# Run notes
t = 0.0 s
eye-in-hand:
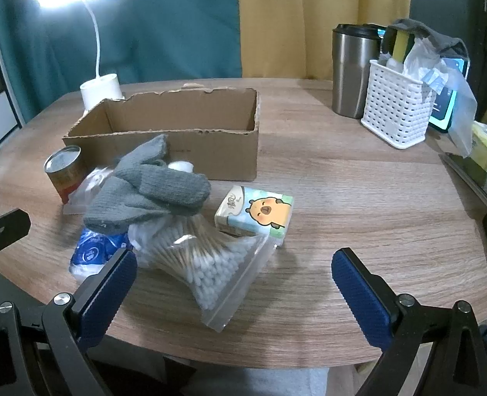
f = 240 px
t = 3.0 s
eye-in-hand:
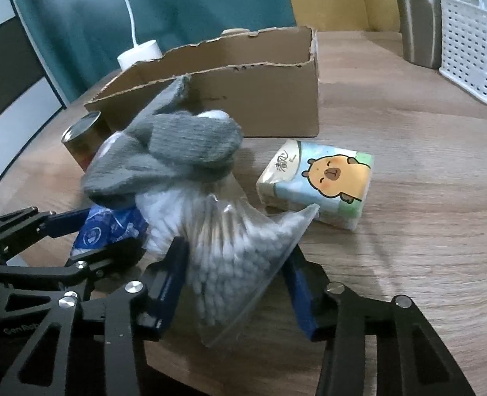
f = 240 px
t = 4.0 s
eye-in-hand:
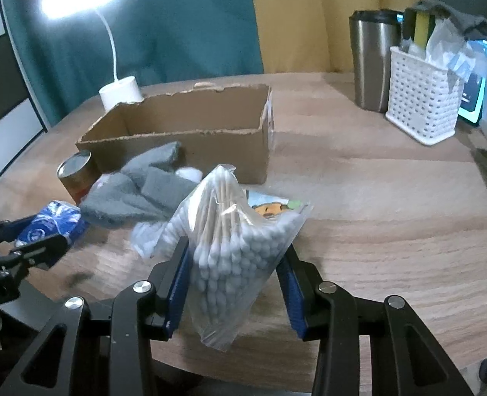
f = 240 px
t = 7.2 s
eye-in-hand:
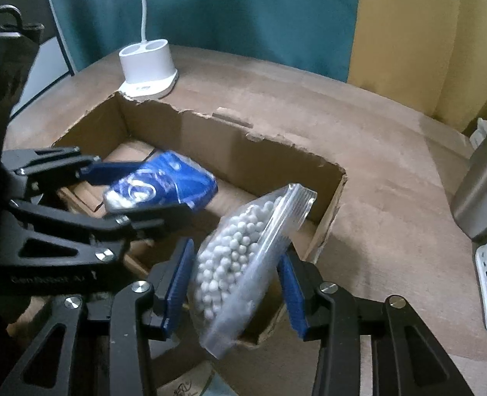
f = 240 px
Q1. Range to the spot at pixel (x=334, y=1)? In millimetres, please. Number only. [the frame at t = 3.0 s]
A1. 334

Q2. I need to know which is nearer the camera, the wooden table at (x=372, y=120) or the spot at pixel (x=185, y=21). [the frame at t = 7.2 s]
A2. wooden table at (x=372, y=120)

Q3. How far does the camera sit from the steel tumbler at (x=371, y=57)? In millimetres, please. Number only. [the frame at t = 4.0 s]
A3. 271

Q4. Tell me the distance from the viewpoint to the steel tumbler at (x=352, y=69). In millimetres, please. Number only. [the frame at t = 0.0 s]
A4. 317

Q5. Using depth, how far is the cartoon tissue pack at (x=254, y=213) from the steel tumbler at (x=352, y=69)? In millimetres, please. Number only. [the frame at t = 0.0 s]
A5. 297

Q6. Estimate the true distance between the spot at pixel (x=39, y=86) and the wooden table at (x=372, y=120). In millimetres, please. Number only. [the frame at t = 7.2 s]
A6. 768

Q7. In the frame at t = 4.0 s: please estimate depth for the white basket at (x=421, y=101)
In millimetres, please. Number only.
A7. 225

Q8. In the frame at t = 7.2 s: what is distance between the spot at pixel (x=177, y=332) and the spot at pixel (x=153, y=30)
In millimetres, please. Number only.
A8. 639

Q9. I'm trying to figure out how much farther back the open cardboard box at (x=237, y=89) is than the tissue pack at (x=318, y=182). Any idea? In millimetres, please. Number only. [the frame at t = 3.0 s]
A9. 37

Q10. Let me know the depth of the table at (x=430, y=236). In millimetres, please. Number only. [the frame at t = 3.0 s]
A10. 109

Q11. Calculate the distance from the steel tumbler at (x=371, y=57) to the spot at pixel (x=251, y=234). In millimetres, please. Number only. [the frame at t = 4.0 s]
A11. 337

